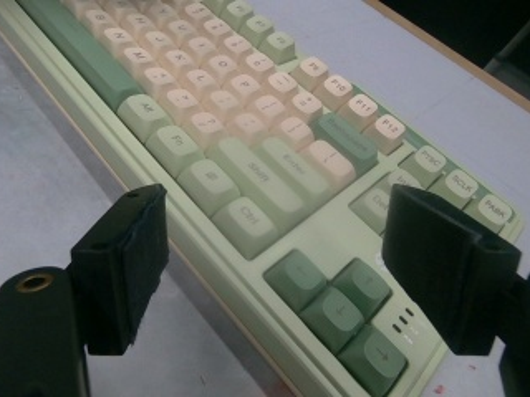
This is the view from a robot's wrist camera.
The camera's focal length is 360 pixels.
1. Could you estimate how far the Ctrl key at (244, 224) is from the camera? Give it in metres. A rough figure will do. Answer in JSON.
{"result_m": 0.14}
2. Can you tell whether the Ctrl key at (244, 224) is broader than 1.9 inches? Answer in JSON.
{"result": false}
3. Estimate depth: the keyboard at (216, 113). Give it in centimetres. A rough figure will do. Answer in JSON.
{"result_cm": 18}
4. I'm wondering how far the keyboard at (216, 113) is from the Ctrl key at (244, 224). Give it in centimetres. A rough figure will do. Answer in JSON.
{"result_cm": 7}
